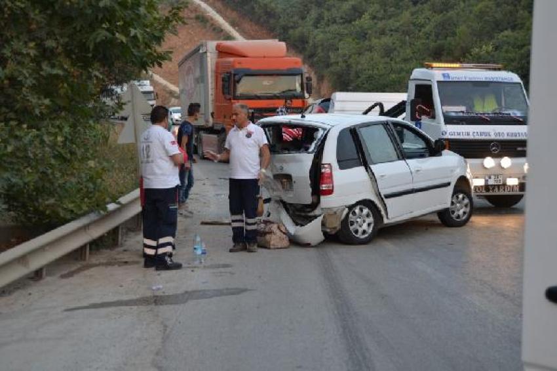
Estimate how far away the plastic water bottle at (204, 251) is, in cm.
1084.4
